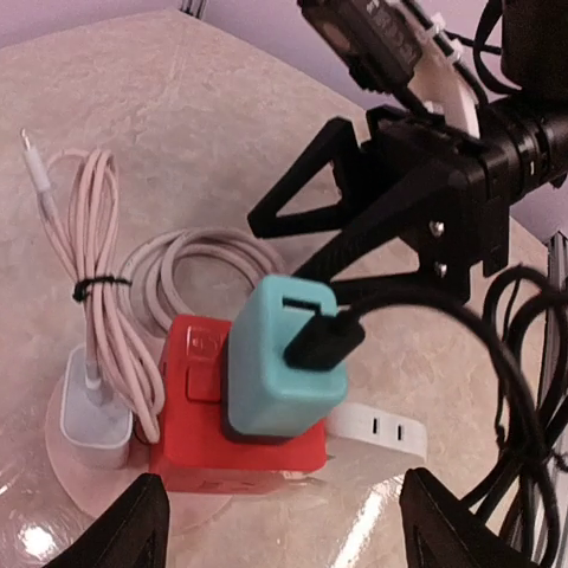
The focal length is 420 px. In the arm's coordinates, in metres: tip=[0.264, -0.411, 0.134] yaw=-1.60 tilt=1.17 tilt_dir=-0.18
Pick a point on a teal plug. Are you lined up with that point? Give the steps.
Teal plug: pixel (275, 399)
Where the gripper would land if it went straight down: (203, 532)
Error right in the image ≈ -0.004 m
Error up in the image ≈ 0.024 m
Image right, in the arm's axes = (cos(yaw), sin(yaw)) = (cos(-1.60), sin(-1.60)) = (-0.029, -1.000)
Image up, in the arm's axes = (-sin(yaw), cos(yaw)) = (1.000, -0.029)
Move = error right × image right + error up × image up = -0.004 × (-0.029, -1.000) + 0.024 × (1.000, -0.029) = (0.024, 0.003) m
Target = tip + move = (0.264, -0.411) + (0.024, 0.003) = (0.288, -0.408) m
Distance to move = √(0.024² + 0.003²) = 0.024 m
Lined up (within 0.02 m)? 0.024 ≥ 0.02, so no
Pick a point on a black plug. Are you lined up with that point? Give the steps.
Black plug: pixel (328, 337)
Where the gripper would land if it went straight down: (203, 532)
Error right in the image ≈ 0.004 m
Error up in the image ≈ 0.032 m
Image right, in the arm's axes = (cos(yaw), sin(yaw)) = (cos(-1.60), sin(-1.60)) = (-0.029, -1.000)
Image up, in the arm's axes = (-sin(yaw), cos(yaw)) = (1.000, -0.029)
Move = error right × image right + error up × image up = 0.004 × (-0.029, -1.000) + 0.032 × (1.000, -0.029) = (0.032, -0.005) m
Target = tip + move = (0.264, -0.411) + (0.032, -0.005) = (0.296, -0.416) m
Distance to move = √(0.032² + (-0.005)²) = 0.032 m
Lined up (within 0.02 m)? 0.032 ≥ 0.02, so no
